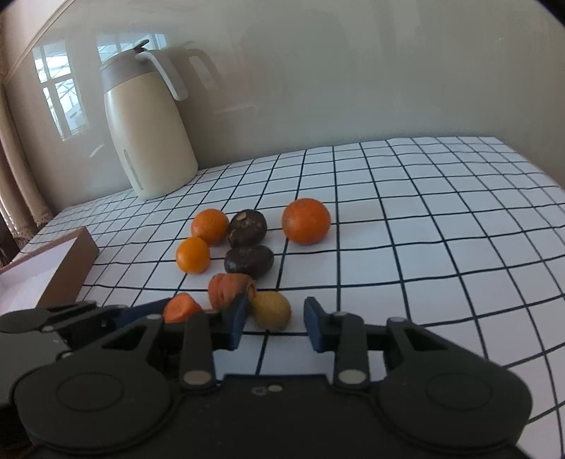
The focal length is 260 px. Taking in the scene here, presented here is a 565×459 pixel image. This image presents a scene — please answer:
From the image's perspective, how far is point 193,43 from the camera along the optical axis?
14.04 inches

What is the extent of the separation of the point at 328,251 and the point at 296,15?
1.254 ft

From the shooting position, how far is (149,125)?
1.195ft

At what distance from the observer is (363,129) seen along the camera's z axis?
16.21 inches

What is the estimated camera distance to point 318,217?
0.217 m

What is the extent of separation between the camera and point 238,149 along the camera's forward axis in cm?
47.5

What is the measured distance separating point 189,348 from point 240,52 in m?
0.457

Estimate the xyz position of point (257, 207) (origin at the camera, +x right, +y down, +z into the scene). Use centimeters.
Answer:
(-2.2, -3.7, 31.3)

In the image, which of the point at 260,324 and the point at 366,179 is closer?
the point at 260,324

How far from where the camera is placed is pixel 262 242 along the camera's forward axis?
253mm

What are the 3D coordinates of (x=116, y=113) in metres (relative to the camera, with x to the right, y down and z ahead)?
(-0.266, -0.209, 0.343)

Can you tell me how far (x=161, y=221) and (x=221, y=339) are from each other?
304mm

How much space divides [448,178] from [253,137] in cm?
33.5

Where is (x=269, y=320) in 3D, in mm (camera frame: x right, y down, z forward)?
(-4, 51, 159)

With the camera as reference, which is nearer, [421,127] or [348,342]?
[348,342]

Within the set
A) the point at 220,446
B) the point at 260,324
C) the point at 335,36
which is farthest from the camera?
the point at 335,36

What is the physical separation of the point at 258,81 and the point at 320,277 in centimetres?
36.1

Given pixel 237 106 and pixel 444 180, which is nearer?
pixel 444 180

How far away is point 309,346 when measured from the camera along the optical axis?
153 mm

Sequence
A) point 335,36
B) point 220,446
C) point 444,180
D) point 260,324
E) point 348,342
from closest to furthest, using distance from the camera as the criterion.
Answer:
point 220,446 → point 348,342 → point 260,324 → point 444,180 → point 335,36

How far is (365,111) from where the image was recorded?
0.391 metres

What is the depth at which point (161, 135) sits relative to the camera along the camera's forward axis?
382mm

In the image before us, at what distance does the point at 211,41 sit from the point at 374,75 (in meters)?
0.286
